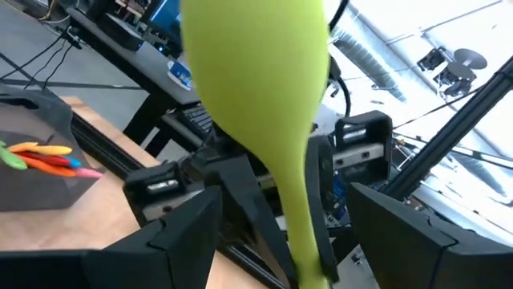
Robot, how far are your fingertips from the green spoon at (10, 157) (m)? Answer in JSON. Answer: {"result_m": 0.351}
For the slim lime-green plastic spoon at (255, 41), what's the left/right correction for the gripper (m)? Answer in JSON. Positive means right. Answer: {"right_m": -0.011}
